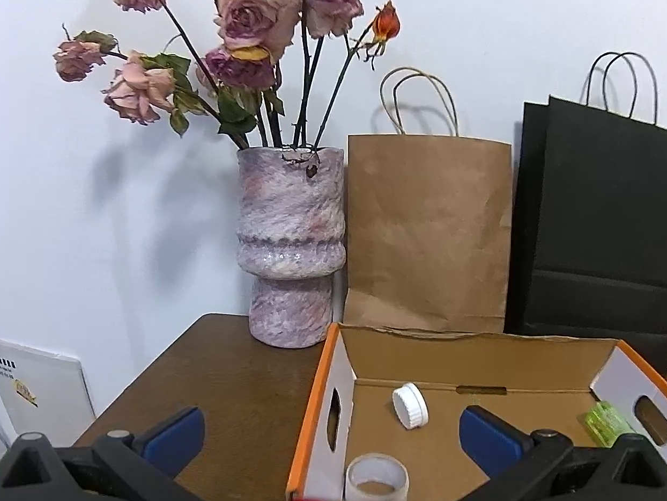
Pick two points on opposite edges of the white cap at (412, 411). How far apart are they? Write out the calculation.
Real size ≈ 4.0 cm
Edges: (400, 387), (420, 426)
Size in pixels = sqrt((420 - 400)^2 + (426 - 387)^2) = 44 px
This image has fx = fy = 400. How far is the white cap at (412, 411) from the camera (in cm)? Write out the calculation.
Distance from the camera = focal length * real size / size in pixels = 400 * 4.0 / 44 = 36.4 cm
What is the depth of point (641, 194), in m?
0.354
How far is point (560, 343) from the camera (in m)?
0.377
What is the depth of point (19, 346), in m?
0.745
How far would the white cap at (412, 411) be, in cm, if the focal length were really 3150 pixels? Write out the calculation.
Distance from the camera = focal length * real size / size in pixels = 3150 * 4.0 / 44 = 286.4 cm
